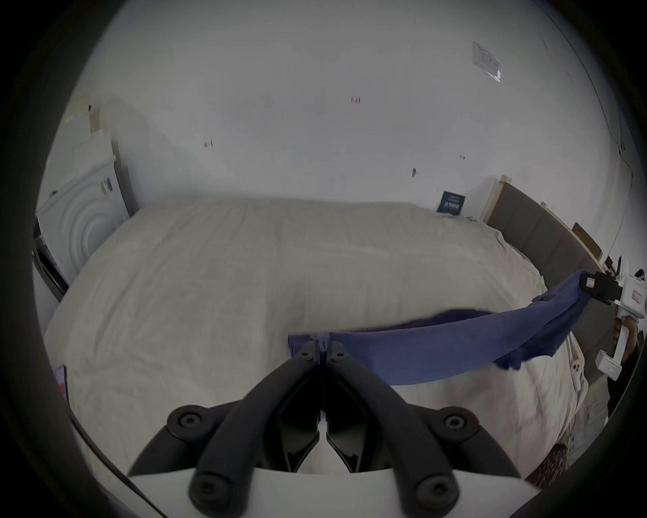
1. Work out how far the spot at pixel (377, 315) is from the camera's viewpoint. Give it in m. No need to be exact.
0.38 m or so.
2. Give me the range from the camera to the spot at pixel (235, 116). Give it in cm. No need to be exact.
Somewhere near 60 cm.
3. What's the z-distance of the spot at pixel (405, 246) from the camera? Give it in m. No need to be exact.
Looks like 0.59 m.
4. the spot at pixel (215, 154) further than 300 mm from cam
Yes
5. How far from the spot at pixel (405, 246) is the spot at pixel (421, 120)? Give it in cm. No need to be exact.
Close to 61 cm.
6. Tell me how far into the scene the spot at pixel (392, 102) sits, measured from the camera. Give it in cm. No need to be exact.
59 cm from the camera.
